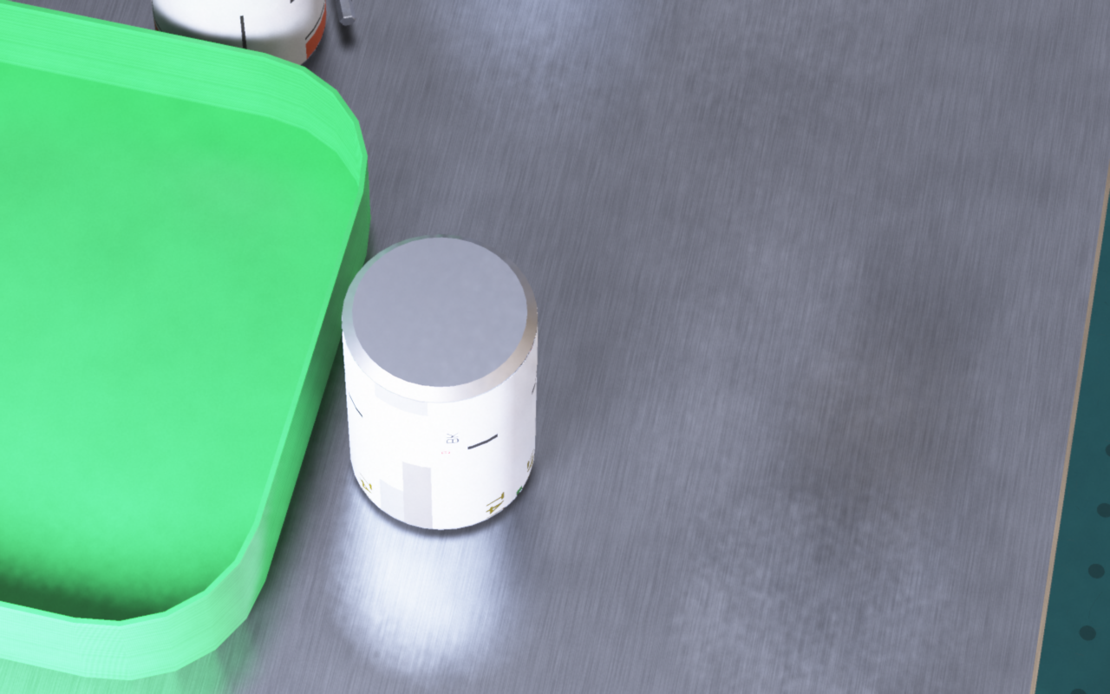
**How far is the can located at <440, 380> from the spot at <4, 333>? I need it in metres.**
Approximately 0.23 m.

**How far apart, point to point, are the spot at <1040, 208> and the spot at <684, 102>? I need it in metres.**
Approximately 0.16 m.

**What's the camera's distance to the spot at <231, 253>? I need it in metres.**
Approximately 1.50 m.

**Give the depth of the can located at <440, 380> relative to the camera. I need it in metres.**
Approximately 1.35 m.

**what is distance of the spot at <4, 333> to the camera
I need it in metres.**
Approximately 1.48 m.

